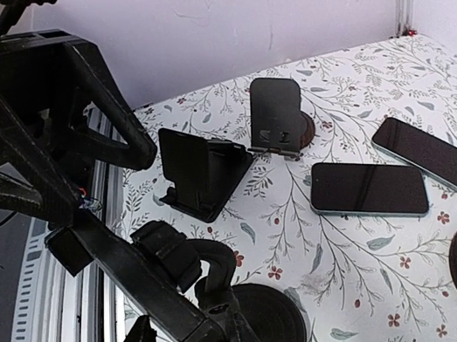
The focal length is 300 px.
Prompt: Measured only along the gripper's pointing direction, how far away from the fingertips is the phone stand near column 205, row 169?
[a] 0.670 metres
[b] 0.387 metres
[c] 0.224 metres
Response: [c] 0.224 metres

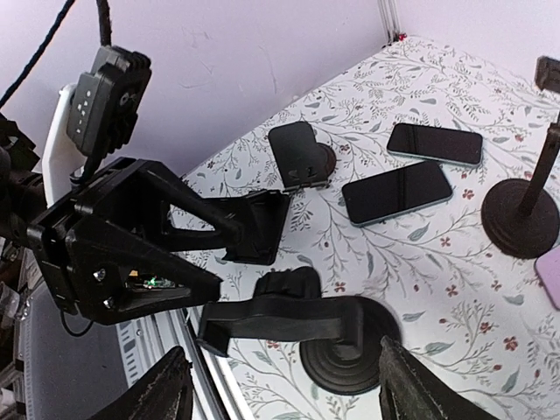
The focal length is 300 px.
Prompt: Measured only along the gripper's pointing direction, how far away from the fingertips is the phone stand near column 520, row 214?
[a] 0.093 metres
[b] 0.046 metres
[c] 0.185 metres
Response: [c] 0.185 metres

